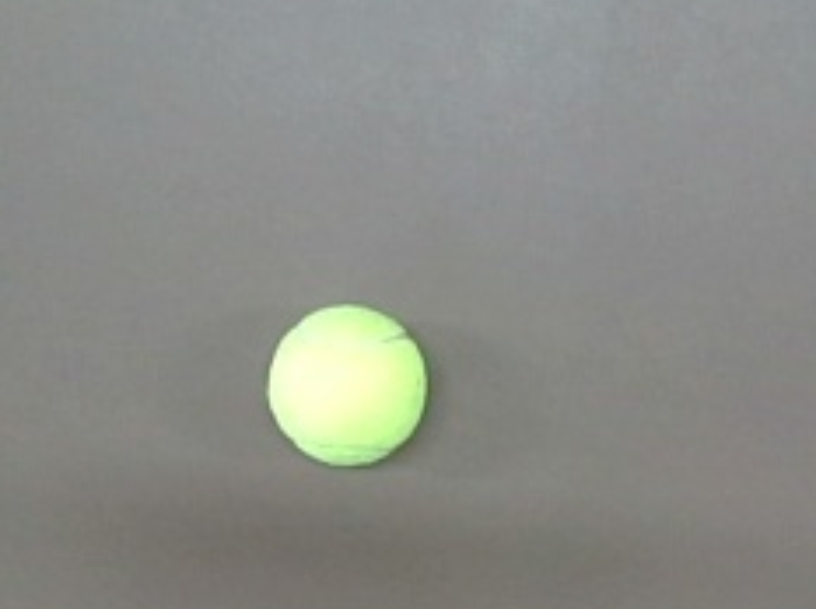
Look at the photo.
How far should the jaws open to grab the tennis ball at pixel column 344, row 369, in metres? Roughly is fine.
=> approximately 0.06 metres
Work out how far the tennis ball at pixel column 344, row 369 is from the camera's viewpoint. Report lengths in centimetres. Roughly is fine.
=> approximately 55 centimetres
